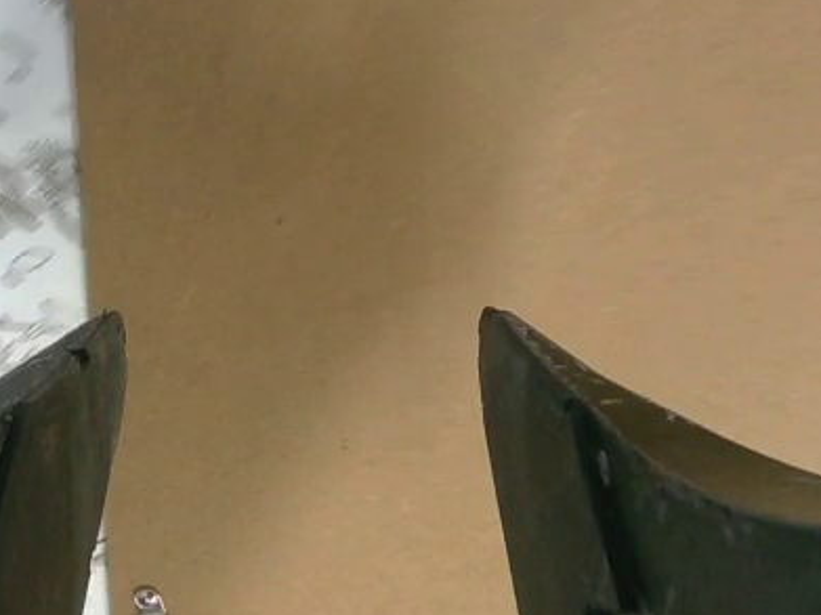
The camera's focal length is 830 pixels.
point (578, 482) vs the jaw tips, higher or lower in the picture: Lower
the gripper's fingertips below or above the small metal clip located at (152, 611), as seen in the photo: Above
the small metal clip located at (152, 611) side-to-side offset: Left 4.3 cm
